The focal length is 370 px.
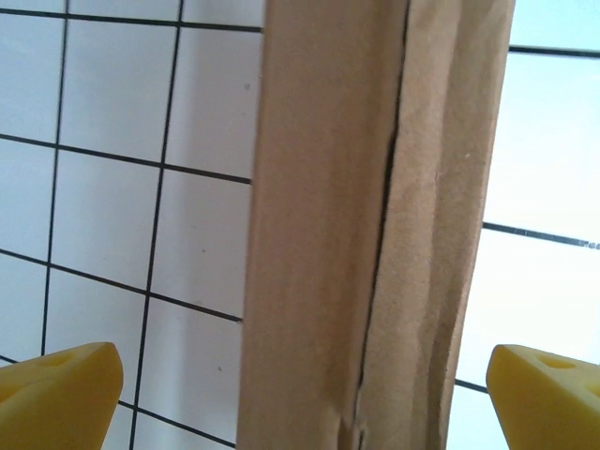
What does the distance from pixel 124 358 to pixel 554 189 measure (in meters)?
0.328

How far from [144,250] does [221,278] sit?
0.221ft

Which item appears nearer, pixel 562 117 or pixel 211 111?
pixel 562 117

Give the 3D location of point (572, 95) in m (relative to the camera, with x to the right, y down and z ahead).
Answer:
(0.150, -0.072, 0.200)

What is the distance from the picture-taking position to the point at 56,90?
292mm

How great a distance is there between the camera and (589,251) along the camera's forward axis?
0.673 feet

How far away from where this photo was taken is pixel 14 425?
6.1 cm

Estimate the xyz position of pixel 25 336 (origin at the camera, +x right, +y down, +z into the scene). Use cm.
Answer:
(-24.3, 9.7, 32.8)

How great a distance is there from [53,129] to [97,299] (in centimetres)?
14.2

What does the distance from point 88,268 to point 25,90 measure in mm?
155

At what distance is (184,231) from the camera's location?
27.4cm

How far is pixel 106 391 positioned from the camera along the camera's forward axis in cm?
8.8

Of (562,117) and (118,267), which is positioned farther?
(118,267)

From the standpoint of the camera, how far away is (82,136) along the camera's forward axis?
0.290 meters

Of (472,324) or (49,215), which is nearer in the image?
(472,324)

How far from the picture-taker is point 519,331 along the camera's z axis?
0.717 feet

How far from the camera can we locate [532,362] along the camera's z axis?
7.9 centimetres
